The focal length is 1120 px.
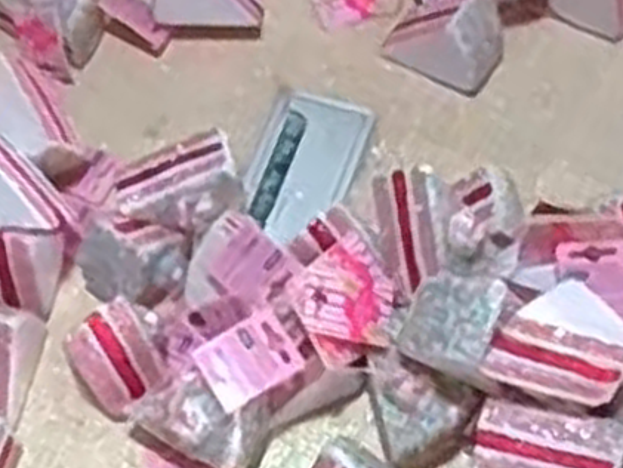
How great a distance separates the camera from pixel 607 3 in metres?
0.916

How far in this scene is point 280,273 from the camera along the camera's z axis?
2.434 feet

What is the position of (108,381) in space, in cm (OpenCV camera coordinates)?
(-13.6, 9.9, 74.8)

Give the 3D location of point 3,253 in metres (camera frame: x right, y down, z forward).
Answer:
(-0.211, 0.014, 0.762)

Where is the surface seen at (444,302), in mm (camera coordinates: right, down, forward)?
(82, 43, 697)

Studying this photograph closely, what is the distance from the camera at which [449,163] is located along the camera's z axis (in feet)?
2.890

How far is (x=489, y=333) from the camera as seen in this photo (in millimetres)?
673

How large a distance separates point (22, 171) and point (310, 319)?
238 millimetres

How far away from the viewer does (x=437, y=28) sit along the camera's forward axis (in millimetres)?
872

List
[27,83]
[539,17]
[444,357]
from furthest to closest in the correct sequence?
[539,17]
[27,83]
[444,357]

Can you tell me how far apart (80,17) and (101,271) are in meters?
0.224

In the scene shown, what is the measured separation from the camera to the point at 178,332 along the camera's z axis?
31.18 inches

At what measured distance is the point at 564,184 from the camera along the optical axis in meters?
0.870

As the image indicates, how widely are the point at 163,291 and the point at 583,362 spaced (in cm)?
29.4

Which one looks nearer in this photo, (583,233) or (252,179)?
(583,233)

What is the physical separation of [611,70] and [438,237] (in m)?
0.281

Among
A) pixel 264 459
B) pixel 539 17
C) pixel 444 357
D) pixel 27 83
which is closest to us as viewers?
pixel 444 357

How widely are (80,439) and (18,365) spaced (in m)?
0.068

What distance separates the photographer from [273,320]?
0.729m

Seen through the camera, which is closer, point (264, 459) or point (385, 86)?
point (264, 459)

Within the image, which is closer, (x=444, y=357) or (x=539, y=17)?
(x=444, y=357)

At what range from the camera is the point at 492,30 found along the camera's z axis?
889 millimetres

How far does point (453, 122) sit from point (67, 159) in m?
0.303
